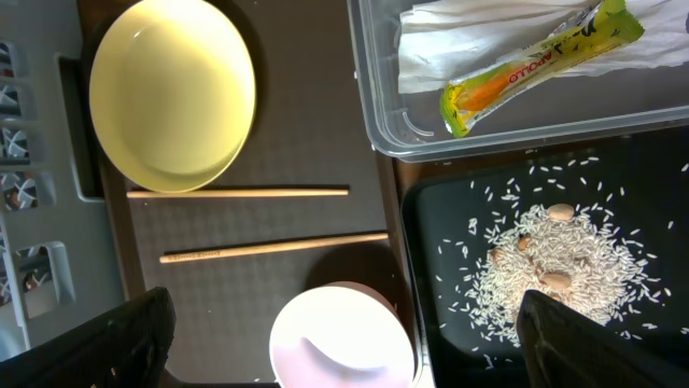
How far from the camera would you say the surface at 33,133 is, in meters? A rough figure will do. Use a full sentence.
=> In this image, the depth of the surface at 33,133 is roughly 0.32 m.
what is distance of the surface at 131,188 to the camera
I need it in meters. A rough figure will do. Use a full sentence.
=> Seen from the camera, the surface at 131,188 lies at a depth of 0.37 m.
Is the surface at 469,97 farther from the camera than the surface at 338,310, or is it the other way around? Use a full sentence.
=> Comparing the surface at 338,310 and the surface at 469,97, the more distant object is the surface at 338,310.
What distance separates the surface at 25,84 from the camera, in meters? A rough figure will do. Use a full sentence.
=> The estimated depth of the surface at 25,84 from the camera is 0.32 m.
